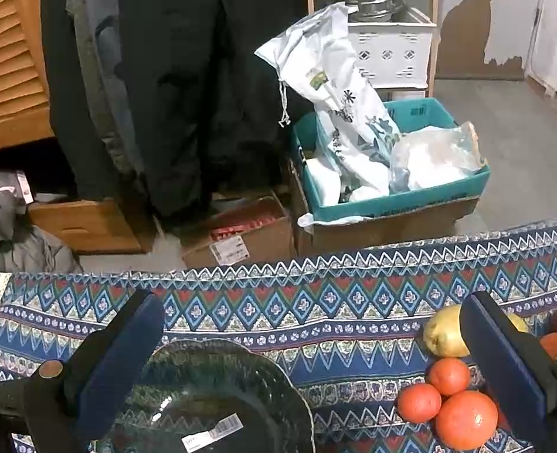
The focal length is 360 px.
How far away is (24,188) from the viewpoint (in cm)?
84.5

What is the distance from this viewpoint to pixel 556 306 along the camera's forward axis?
0.397 m

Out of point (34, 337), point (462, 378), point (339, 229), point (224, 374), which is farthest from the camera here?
point (339, 229)

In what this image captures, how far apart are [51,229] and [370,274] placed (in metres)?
0.901

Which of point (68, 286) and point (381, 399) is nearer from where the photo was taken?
point (381, 399)

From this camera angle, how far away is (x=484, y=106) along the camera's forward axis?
1.382m

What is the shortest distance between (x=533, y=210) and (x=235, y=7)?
1.069 metres

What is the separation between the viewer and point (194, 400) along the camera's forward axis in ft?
1.271

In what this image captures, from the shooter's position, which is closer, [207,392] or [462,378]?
[462,378]

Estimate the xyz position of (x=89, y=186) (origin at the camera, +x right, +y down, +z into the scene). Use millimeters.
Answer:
(-393, -72, 668)

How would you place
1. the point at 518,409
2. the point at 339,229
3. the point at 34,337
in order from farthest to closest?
the point at 339,229 → the point at 34,337 → the point at 518,409

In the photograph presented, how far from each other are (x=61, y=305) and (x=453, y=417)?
1.758ft

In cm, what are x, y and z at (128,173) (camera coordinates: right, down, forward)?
(-29.9, -9.8, 66.2)

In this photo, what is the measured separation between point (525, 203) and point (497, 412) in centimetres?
96.1

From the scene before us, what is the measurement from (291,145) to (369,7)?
0.413 m

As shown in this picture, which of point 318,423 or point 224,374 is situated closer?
point 318,423

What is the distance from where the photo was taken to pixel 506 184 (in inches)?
41.66

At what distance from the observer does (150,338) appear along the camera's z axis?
0.341 ft

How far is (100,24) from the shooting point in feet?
1.477

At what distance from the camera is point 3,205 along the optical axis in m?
0.699

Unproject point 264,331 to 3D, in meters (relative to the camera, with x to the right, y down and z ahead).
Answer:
(-0.019, 0.132, 0.438)

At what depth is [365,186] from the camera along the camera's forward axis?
2.120 ft

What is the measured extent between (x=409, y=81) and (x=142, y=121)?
59.9 centimetres
